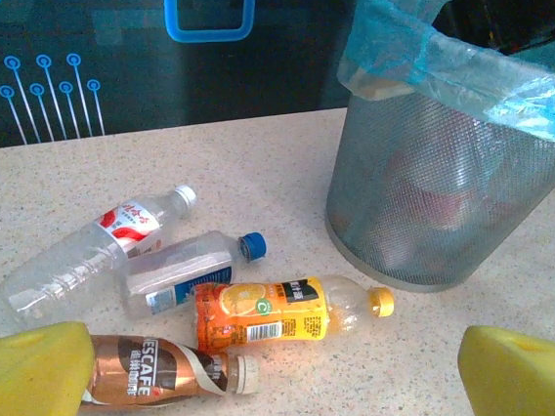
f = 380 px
Query: Let me know whether the orange juice bottle located at 274,312 is farther from the camera than 70 cm.
Result: no
Query: Camera distance of the brown coffee bottle located at 151,372? Tell me briefly.
Result: 30.0 cm or so.
Query: Now find how far the orange juice bottle located at 274,312 is from the red-and-white label located at 130,225. Tell me briefly.
Result: ~17.5 cm
Query: Distance of the red-and-white label located at 130,225 from camera < 30 cm?
Result: no
